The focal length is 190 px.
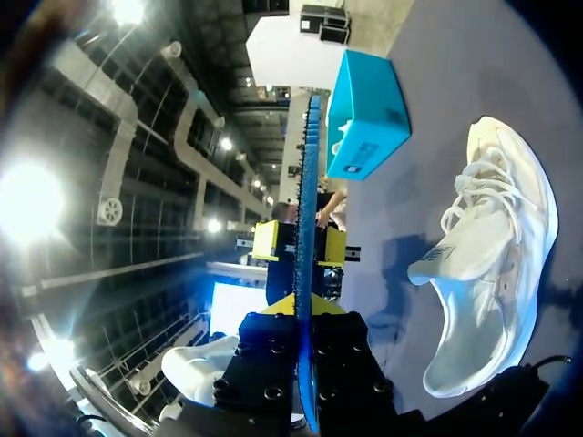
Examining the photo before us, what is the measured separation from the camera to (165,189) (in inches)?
173.36

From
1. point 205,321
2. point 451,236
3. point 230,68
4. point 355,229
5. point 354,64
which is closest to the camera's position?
point 451,236

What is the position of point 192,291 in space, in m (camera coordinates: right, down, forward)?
(-4.078, 2.488, 5.856)

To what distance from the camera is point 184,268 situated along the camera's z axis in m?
5.474

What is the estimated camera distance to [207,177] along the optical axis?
623.6 centimetres

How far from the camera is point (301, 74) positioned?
429.5 cm

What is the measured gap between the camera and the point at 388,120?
0.345m

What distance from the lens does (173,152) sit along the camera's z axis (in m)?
4.386

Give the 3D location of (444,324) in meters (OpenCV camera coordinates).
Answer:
(0.222, 0.160, 0.213)

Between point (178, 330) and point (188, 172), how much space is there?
5.429 m

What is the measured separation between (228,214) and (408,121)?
7744 mm

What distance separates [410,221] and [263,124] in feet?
26.672

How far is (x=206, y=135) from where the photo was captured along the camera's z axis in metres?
5.782

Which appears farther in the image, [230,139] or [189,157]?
[230,139]

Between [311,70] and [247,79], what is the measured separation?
2.620 metres

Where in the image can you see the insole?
[305,182]

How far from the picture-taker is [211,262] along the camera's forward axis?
6501 mm

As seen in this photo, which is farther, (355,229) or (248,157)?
(248,157)
